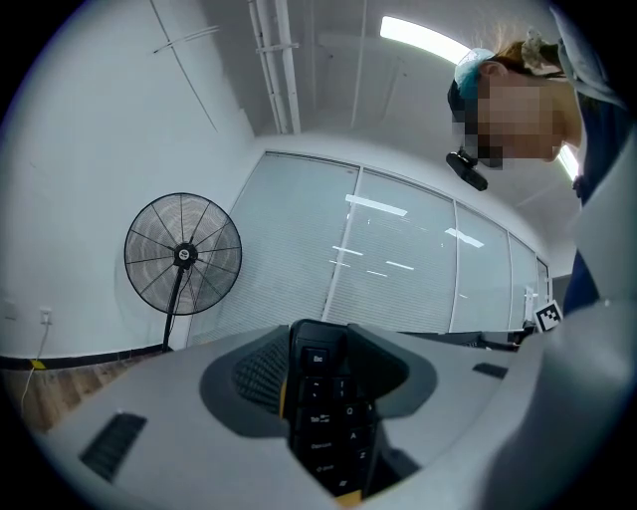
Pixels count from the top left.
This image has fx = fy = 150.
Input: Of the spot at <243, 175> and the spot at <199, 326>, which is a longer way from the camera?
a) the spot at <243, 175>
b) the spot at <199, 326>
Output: a
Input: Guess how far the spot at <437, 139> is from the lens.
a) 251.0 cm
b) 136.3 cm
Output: b
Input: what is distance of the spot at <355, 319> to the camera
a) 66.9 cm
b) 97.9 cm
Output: b
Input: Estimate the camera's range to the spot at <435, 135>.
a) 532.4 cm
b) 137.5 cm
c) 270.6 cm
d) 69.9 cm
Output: b
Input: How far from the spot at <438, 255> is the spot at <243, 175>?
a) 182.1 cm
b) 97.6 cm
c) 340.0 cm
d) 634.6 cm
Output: a
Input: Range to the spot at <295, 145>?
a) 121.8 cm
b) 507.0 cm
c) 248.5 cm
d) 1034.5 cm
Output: a
